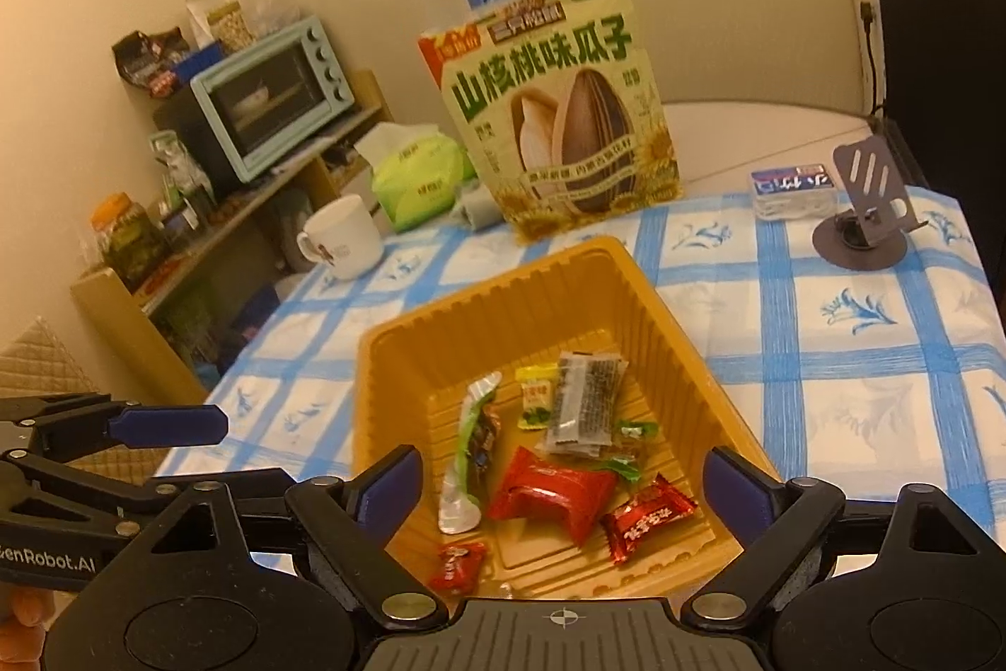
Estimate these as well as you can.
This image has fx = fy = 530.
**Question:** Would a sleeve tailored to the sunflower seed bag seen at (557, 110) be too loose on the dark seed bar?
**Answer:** Yes.

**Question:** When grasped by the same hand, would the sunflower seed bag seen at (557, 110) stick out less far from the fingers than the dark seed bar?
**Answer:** No.

